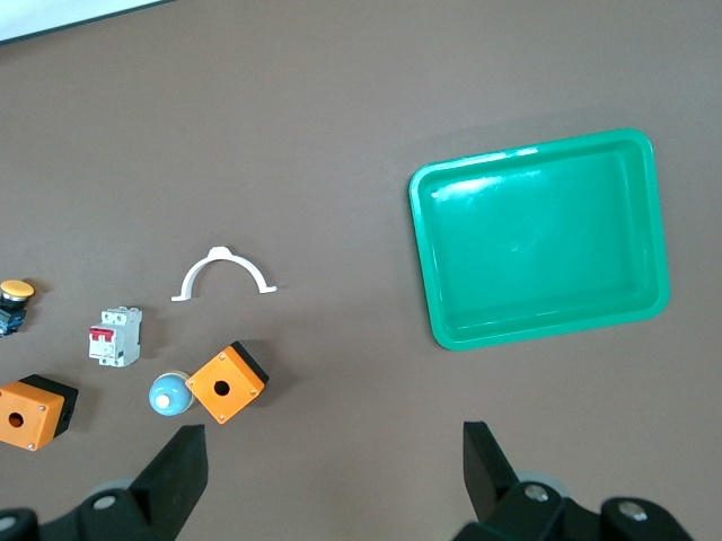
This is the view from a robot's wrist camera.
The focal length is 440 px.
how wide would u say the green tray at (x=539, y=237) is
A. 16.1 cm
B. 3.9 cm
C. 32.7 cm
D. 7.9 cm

C

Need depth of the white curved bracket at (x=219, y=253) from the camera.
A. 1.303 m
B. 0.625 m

B

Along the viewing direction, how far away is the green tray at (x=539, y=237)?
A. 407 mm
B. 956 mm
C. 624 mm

C

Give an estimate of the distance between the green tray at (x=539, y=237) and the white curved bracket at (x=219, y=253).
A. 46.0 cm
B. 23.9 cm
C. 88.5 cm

A

